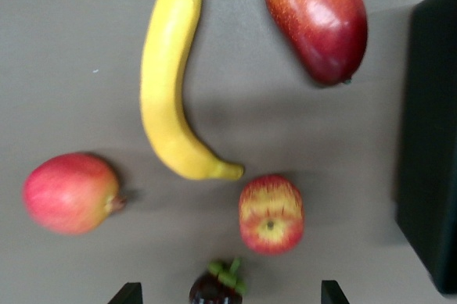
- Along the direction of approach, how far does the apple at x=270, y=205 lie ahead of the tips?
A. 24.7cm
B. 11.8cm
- B.
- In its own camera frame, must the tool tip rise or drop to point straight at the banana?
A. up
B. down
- A.
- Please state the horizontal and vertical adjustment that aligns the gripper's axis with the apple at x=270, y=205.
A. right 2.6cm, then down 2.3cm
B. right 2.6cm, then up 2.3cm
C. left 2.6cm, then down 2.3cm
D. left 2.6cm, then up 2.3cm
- B.
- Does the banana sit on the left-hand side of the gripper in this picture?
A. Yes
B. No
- A.
